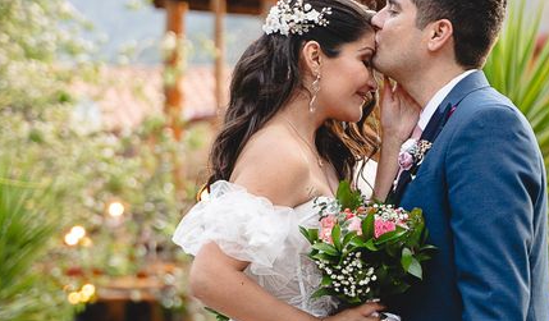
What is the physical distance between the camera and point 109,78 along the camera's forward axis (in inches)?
484

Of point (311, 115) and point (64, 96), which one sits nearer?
point (311, 115)

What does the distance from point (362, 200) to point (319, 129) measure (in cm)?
64

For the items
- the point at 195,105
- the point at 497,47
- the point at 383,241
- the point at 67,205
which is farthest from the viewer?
the point at 195,105

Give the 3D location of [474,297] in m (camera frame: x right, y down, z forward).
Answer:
(0.40, 0.27, 2.40)

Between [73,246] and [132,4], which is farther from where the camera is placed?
[132,4]

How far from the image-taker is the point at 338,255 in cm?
262

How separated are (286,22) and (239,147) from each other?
338mm

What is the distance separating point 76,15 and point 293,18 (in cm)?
841

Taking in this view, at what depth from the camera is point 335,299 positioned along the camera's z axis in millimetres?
2885

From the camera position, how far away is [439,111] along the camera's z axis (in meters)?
2.70

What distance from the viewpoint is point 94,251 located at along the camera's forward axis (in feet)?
37.1

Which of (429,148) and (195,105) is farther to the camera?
(195,105)

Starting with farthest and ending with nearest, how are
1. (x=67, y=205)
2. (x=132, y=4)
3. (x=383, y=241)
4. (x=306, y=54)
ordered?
(x=132, y=4) → (x=67, y=205) → (x=306, y=54) → (x=383, y=241)

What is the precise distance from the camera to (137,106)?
21274 millimetres

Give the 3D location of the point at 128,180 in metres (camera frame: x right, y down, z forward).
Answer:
(-1.37, 0.19, 11.59)

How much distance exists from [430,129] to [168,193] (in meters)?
9.64

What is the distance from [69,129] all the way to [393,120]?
27.1ft

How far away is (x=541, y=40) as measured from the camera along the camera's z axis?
1163cm

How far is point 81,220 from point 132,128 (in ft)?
6.59

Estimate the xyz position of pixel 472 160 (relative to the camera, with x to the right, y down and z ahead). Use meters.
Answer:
(0.41, 0.00, 2.48)

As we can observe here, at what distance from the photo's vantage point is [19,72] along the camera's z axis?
974cm

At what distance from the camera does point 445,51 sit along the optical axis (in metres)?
2.75
